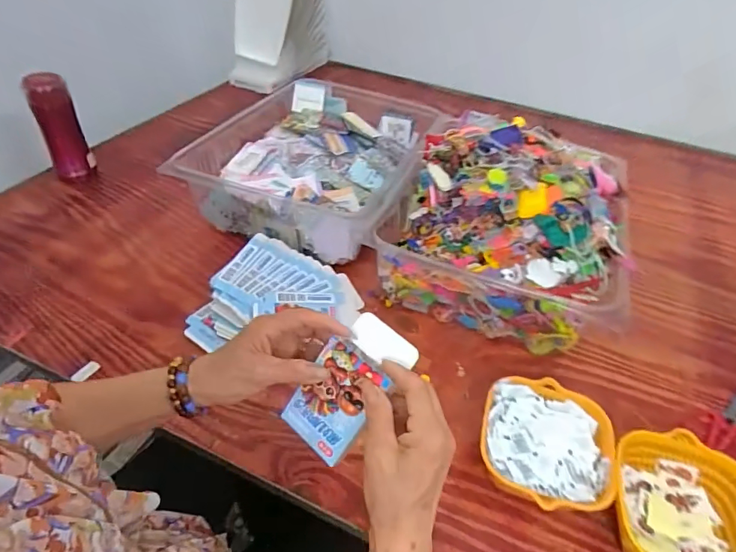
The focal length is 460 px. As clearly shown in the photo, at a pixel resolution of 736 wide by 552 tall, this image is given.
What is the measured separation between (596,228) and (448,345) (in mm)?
258

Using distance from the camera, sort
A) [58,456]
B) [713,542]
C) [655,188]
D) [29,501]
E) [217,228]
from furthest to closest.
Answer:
[655,188] → [217,228] → [713,542] → [58,456] → [29,501]

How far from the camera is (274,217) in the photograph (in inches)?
29.71

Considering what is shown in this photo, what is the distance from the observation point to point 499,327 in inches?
25.94

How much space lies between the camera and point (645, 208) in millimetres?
1004

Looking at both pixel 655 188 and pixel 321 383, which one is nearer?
pixel 321 383

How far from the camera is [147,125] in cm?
109.5

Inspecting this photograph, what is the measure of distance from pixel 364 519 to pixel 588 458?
255 mm

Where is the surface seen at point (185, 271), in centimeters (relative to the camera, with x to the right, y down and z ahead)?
(-29.0, -0.7, 74.0)

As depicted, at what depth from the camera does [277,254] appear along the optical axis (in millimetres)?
719

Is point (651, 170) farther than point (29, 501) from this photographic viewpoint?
Yes

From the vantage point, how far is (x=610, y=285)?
1.981 feet

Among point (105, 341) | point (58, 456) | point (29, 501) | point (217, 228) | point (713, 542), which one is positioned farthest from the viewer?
point (217, 228)

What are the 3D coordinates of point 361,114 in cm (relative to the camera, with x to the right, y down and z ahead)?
(-1.5, -36.0, 103.5)

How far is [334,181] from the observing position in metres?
0.84

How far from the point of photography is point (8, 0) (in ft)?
3.33

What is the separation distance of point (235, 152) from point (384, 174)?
289 mm

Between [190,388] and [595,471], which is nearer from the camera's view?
[190,388]

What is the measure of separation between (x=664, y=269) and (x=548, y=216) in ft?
1.18

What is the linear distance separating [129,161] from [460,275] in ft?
2.46

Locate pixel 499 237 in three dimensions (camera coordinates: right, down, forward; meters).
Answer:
(0.193, -0.056, 0.679)

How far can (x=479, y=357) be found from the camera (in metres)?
0.66

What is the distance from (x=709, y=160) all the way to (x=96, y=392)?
4.895ft
